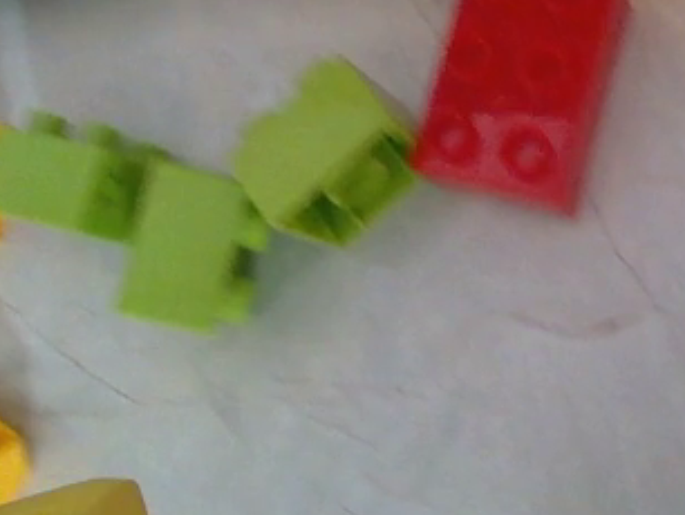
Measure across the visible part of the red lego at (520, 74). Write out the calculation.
Physical size ≈ 3.2 cm
Opposite edges: (446, 55), (602, 96)
Size in pixels = √((602 - 446)² + (96 - 55)²) = 161 px
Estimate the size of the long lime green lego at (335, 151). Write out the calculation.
Physical size ≈ 3.2 cm
Opposite edges: (264, 217), (388, 103)
Size in pixels = √((388 - 264)² + (217 - 103)²) = 168 px
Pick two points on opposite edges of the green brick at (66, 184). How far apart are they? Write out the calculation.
Physical size ≈ 2.0 cm
Opposite edges: (57, 225), (78, 133)
Size in pixels = √((78 - 57)² + (225 - 133)²) = 94 px
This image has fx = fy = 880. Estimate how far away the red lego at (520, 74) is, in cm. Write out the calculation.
Depth = focal length · physical size / size in pixels = 880 · 3.2 / 161 = 17.5 cm
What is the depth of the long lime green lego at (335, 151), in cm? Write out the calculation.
Depth = focal length · physical size / size in pixels = 880 · 3.2 / 168 = 16.8 cm
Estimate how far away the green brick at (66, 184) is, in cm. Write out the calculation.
Depth = focal length · physical size / size in pixels = 880 · 2.0 / 94 = 18.7 cm
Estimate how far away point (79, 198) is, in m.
0.185
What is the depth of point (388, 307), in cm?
19.2
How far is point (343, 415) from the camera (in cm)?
19.0
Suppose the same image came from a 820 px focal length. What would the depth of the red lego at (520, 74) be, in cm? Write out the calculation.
Depth = focal length · physical size / size in pixels = 820 · 3.2 / 161 = 16.3 cm
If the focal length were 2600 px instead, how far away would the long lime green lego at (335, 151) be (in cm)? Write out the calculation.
Depth = focal length · physical size / size in pixels = 2600 · 3.2 / 168 = 49.5 cm
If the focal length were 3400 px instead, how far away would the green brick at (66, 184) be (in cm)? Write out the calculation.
Depth = focal length · physical size / size in pixels = 3400 · 2.0 / 94 = 72.3 cm
